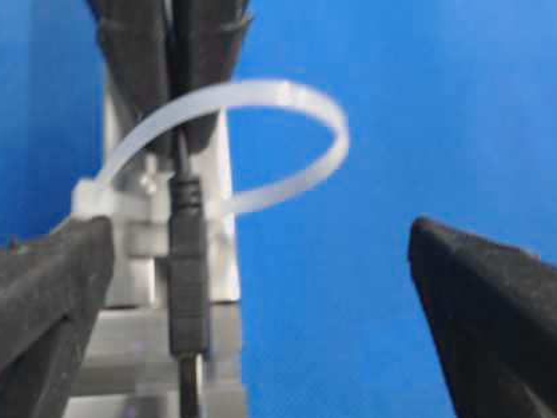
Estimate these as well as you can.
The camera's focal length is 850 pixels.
The spot at pixel (536, 132) is at a depth of 0.254 m.
The plug at (187, 291) is at a depth of 0.159 m.
The spot at pixel (122, 327) is at a depth of 0.182 m.
The spot at pixel (454, 369) is at a depth of 0.133 m.
The spot at pixel (347, 327) is at a depth of 0.219 m.
